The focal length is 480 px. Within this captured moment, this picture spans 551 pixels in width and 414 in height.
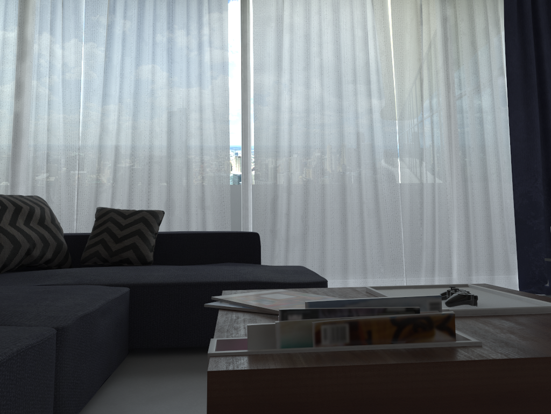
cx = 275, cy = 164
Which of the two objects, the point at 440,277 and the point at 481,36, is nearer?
the point at 440,277

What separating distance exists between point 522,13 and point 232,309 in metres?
3.89

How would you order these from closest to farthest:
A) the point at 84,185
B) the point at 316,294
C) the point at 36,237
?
1. the point at 316,294
2. the point at 36,237
3. the point at 84,185

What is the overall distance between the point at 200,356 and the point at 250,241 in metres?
0.99

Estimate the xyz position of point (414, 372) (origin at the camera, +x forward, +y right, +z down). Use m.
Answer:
(0.62, 0.18, 0.27)

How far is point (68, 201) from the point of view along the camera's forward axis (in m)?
3.45

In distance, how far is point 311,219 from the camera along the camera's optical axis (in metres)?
3.54

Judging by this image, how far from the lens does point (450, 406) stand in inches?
24.3

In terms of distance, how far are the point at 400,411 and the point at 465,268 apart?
10.7 feet

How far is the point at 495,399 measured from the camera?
62 centimetres

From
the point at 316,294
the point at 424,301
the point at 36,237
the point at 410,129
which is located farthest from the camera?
the point at 410,129

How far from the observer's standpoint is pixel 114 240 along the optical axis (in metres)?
2.65

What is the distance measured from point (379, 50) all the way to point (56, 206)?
8.94ft

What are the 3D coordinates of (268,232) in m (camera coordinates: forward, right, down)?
(3.50, -0.05, 0.50)

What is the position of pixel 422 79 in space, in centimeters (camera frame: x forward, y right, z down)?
(370, 114, -66)

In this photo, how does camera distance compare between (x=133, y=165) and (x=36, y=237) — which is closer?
(x=36, y=237)

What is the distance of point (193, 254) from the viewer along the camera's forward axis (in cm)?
285

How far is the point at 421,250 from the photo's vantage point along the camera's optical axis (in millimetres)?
3552

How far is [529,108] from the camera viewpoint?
378cm

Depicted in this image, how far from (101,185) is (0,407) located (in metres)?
2.75

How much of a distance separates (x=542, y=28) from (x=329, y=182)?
217 centimetres

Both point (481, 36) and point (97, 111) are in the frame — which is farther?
point (481, 36)

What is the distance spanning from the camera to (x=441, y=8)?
151 inches
